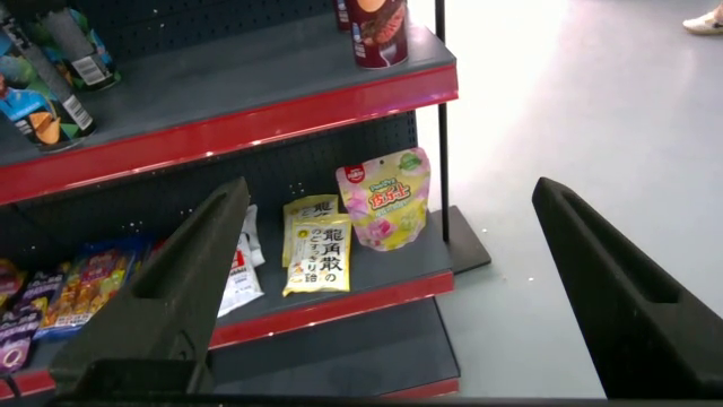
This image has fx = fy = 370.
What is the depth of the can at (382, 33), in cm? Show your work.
True span ≈ 6.1 cm
Endpoints: (351, 33), (406, 33)
Span in pixels = 406 - 351 = 55 px
Depth = focal length * true span / span in pixels = 370 * 6.1 / 55 = 41.0 cm
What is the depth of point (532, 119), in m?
1.864
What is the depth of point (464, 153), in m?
1.765
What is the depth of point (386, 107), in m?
0.428
